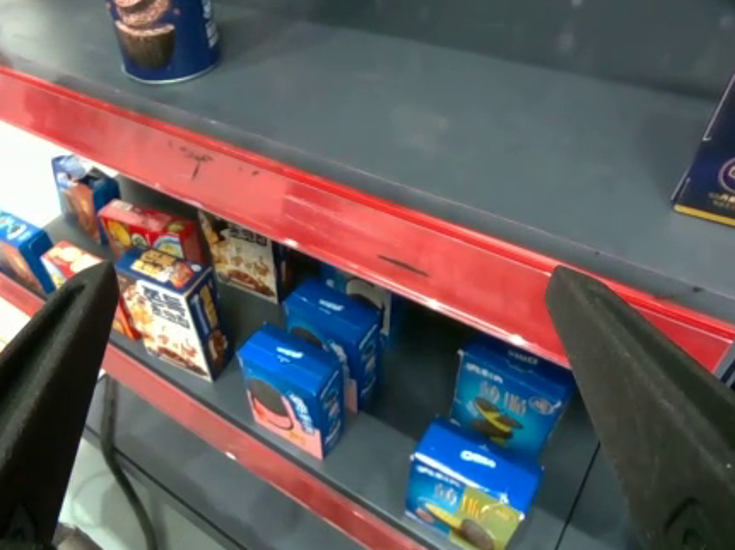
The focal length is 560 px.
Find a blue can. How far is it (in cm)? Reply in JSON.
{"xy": [168, 35], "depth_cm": 34.1}
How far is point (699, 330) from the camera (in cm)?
20.5
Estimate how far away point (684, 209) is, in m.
0.233
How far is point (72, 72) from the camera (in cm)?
38.5
